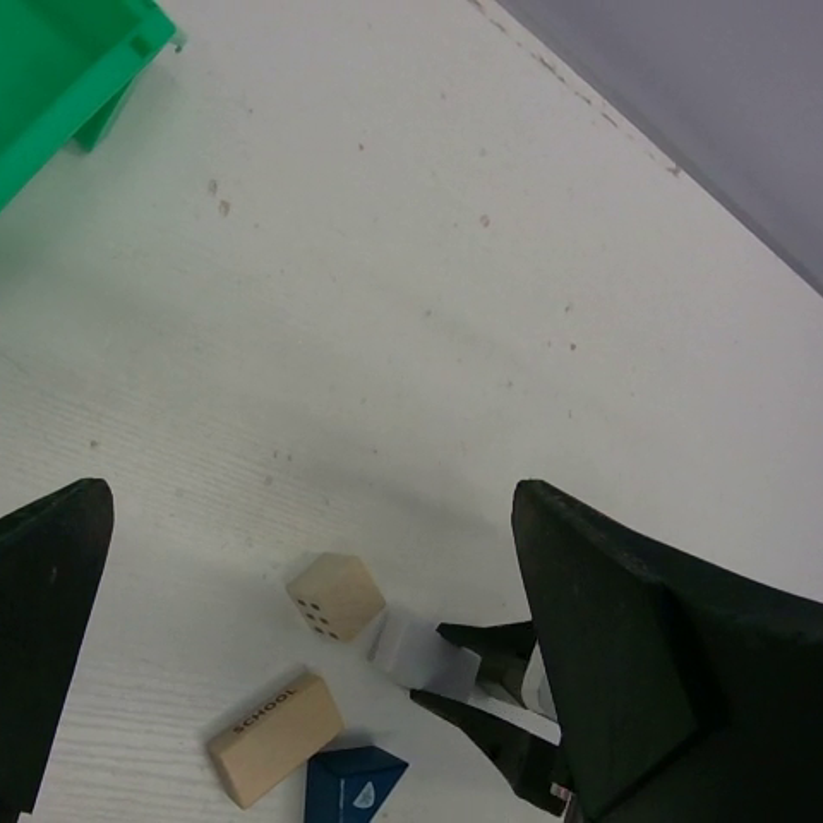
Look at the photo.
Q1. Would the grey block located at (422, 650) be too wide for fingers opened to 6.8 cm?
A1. No

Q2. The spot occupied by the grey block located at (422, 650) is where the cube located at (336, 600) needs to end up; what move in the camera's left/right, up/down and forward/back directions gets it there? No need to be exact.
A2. Right by 5 cm, down by 4 cm, forward by 6 cm

